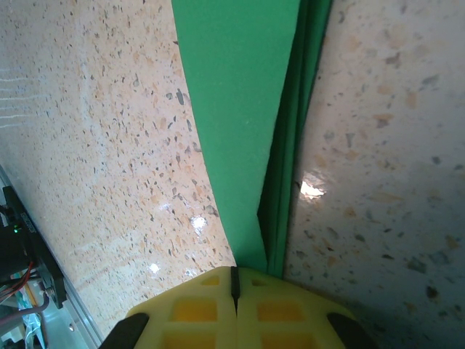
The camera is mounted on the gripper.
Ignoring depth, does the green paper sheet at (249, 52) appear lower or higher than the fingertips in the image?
In the image, the green paper sheet at (249, 52) appears higher than the fingertips.
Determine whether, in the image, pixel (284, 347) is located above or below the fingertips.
In the image, pixel (284, 347) is below the fingertips.
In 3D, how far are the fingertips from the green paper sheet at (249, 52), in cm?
My estimate: 6.9 cm.
